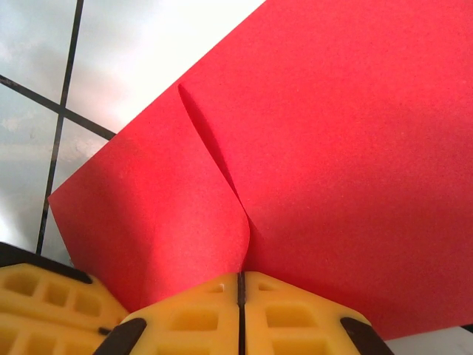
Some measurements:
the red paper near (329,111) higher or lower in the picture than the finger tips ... Higher
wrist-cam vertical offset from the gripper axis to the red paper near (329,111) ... Up 2.1 in
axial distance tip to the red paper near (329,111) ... 0.4 in
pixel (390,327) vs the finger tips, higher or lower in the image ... Lower
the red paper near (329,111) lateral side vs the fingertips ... Right
